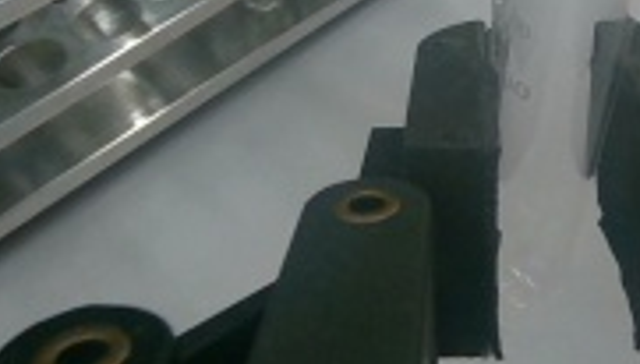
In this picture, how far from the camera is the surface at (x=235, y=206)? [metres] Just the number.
0.235

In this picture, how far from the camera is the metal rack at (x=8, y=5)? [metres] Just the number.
0.192

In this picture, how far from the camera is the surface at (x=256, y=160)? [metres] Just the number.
0.244

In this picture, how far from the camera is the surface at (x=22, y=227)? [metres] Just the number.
0.244

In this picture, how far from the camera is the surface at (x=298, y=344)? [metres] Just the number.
0.058

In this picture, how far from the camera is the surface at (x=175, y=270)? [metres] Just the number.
0.226

